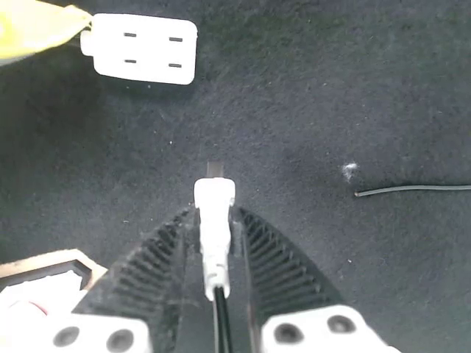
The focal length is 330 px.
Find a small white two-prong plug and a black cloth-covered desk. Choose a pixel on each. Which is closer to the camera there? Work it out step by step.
Small white two-prong plug: at (214, 197), depth ~ 12.8 cm
Black cloth-covered desk: at (353, 110), depth ~ 19.8 cm
Compare the depths: 12.8 < 19.8
Closer: small white two-prong plug
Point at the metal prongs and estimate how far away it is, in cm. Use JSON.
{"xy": [214, 169], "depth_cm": 13.8}
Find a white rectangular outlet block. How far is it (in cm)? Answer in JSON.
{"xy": [143, 48], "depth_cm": 16.7}
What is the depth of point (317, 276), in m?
0.09
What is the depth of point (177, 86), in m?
0.19
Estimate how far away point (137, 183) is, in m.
0.20
